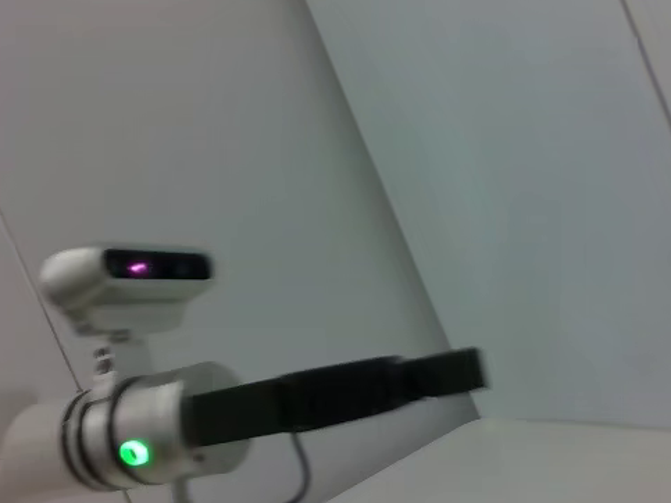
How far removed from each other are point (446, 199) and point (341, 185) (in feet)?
0.423

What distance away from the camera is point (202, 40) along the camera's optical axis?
0.841 meters

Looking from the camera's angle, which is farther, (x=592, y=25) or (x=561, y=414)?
(x=561, y=414)

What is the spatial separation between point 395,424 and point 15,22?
0.529 meters

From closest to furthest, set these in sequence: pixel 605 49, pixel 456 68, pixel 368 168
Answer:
pixel 605 49
pixel 456 68
pixel 368 168

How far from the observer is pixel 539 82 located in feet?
2.119

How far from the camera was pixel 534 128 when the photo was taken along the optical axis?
2.191 feet

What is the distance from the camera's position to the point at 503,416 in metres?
0.856

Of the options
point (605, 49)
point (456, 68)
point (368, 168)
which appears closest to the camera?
point (605, 49)

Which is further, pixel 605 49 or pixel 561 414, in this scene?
pixel 561 414

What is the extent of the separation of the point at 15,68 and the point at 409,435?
51.9 centimetres

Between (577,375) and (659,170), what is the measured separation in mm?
225

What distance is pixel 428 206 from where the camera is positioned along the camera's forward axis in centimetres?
82.5

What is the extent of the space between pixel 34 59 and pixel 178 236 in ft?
0.662

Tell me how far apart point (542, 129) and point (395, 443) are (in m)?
0.383

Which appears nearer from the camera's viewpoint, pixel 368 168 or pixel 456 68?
pixel 456 68

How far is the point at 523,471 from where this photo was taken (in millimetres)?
700

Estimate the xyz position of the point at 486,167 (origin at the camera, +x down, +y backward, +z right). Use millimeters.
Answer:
(-73, -732, 132)

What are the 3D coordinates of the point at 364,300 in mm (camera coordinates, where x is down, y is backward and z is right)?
(52, -876, 30)

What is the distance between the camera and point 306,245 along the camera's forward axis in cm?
85.8

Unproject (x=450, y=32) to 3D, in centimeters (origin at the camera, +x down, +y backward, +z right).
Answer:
(-18.4, -71.3, 9.7)

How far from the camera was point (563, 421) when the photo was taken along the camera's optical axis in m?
0.777

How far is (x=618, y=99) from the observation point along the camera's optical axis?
588 mm
